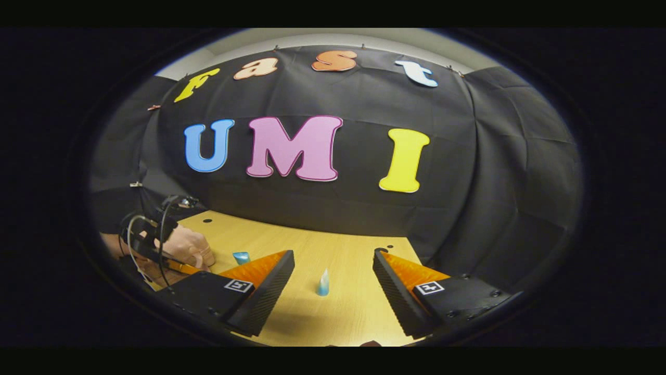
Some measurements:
Depth estimate for the point at (327, 129), please.
Around 520 millimeters
The point at (452, 201) vs the point at (397, 305): is the first one farther from the camera? Write 1 for yes and 0 for no.
1
What's the camera's distance to the point at (238, 158)?
Around 566 millimeters
What's the depth to the point at (229, 202)?
Around 669 millimeters
